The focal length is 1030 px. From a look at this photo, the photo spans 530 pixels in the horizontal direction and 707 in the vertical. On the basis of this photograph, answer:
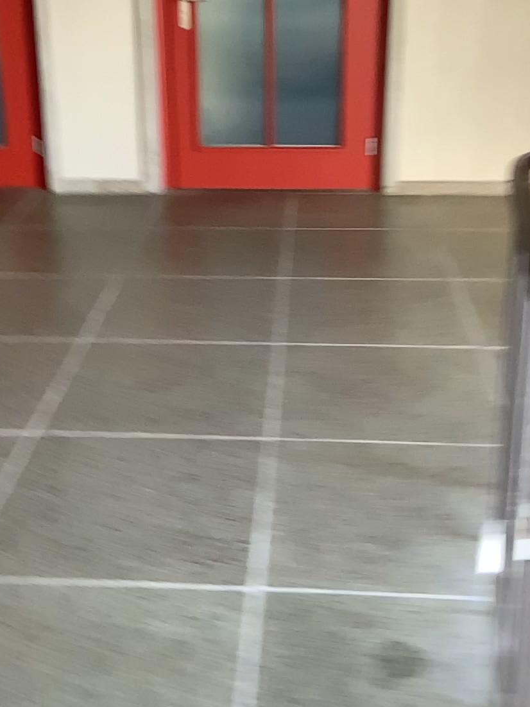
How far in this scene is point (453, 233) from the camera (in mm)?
4652

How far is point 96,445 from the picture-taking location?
2.90m

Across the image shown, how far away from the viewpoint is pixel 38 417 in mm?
3069

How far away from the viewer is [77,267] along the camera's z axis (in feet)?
14.1

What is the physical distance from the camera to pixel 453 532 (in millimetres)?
2512

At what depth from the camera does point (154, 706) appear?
2.00m

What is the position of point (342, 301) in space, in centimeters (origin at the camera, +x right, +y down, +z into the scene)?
(29, -20, 390)

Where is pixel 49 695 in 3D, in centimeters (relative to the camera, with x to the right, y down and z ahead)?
(-42, 66, 202)

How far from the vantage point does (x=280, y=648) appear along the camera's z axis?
214 cm

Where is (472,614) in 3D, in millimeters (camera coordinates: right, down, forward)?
(437, 548, 2231)

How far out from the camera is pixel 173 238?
15.3 ft

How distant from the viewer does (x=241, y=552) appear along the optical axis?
2.44 meters

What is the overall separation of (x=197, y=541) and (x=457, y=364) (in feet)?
4.13
